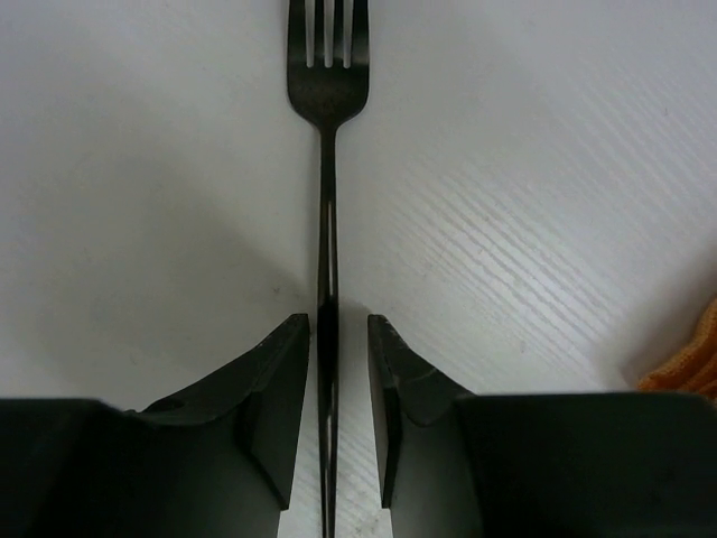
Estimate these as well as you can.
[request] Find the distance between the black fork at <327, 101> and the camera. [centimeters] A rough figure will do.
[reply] 14
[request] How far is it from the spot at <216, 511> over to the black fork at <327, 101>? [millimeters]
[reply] 120
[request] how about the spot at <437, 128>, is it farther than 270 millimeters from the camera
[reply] no
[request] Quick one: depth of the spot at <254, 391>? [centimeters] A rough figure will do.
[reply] 8
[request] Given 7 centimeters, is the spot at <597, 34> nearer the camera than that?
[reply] no
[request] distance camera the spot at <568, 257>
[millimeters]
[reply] 157
